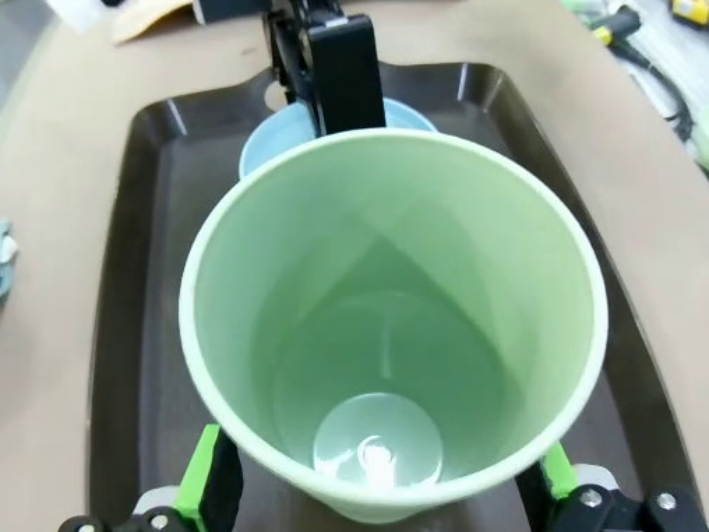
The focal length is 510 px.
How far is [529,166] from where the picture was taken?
32.8 cm

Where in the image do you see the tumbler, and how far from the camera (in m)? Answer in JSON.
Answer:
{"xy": [394, 324], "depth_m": 0.168}

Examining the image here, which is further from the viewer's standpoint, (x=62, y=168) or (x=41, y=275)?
(x=62, y=168)

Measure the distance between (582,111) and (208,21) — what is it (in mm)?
316

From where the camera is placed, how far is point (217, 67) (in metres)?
0.421

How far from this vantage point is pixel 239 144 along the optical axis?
35.6 cm

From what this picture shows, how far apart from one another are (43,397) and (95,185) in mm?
166

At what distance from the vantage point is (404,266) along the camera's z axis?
0.147 meters

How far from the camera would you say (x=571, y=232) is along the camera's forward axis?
100 millimetres

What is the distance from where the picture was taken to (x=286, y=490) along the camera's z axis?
0.222m

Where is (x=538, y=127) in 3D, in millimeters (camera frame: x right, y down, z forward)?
(126, -94, 325)

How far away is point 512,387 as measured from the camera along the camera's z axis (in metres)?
0.132

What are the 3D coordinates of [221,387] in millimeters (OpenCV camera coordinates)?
(-25, 23, 92)

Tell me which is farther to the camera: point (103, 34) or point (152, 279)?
point (103, 34)

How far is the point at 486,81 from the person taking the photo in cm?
37.0

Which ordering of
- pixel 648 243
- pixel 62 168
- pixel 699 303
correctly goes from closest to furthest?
pixel 699 303 → pixel 648 243 → pixel 62 168

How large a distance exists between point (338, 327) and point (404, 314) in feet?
0.071

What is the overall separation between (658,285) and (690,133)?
44.7 centimetres
